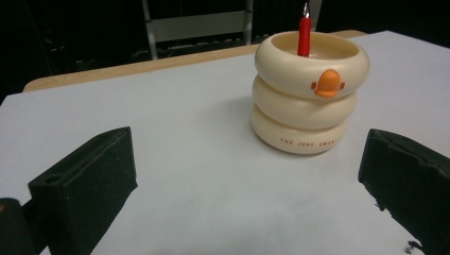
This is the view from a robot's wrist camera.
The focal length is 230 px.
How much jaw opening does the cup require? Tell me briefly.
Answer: The real width of the cup is roughly 9.6 cm.
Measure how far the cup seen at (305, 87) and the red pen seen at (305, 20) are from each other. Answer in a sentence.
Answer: distance from the cup seen at (305, 87) to the red pen seen at (305, 20) is roughly 6.4 cm
